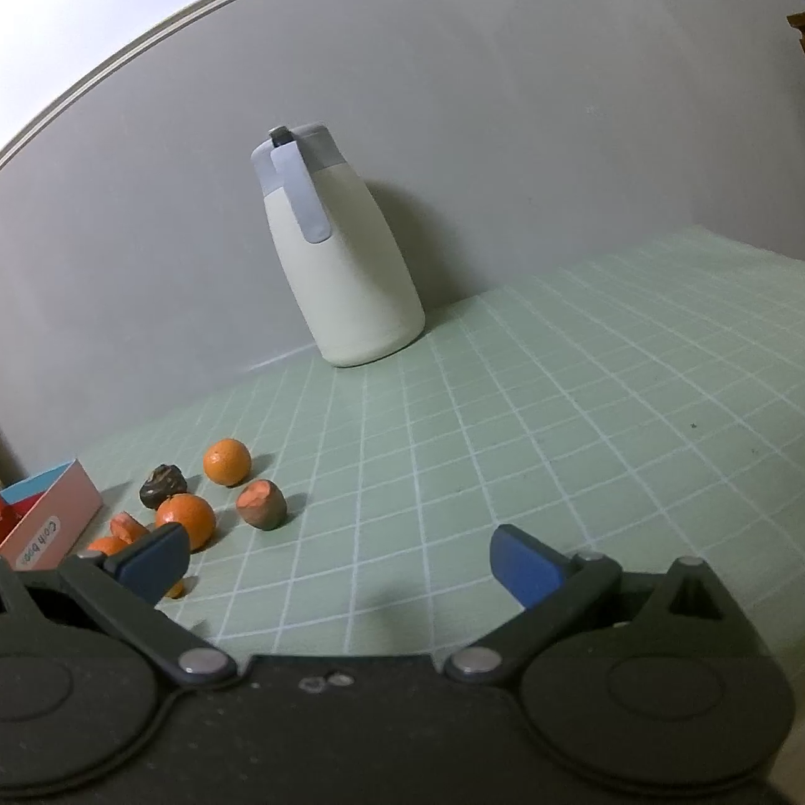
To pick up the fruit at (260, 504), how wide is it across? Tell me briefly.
Somewhere near 3.3 cm.
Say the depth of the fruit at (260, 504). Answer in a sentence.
The camera is 27.4 cm from the fruit at (260, 504).
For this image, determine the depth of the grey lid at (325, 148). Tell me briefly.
41.7 cm or so.
